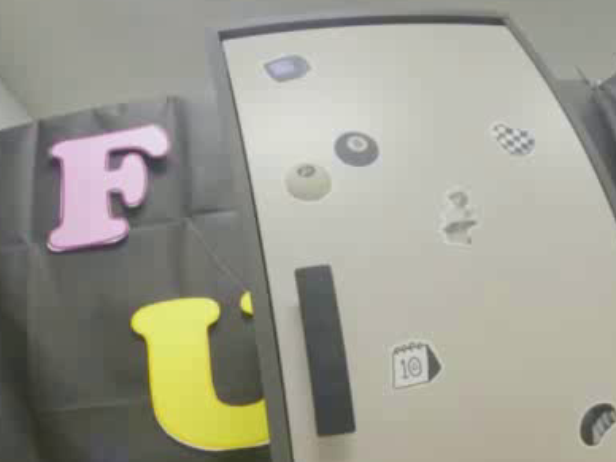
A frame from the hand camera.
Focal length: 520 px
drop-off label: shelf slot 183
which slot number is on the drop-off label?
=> 183
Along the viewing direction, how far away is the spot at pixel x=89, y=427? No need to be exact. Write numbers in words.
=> Seven hundred ninety-six millimetres
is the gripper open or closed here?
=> Can't tell, no gripper in view
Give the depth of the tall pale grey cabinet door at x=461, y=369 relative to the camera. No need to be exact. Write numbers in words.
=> Four hundred twenty-five millimetres
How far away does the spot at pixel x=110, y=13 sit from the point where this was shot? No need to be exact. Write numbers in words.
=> Two thousand one hundred twenty-four millimetres
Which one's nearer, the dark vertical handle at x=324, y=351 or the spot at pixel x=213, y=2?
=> The dark vertical handle at x=324, y=351
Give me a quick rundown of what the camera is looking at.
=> A pale door with a dark frame and a dark handle fills most of the right side, with several stickers on it, including two pool balls, a checkered flag and a calendar page. To the left, a pink letter F and a yellow letter U are mounted on creased dark sheeting.
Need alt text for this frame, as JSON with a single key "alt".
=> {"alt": "Pale door with scattered stickers beside big colourful letters on a dark backdrop"}
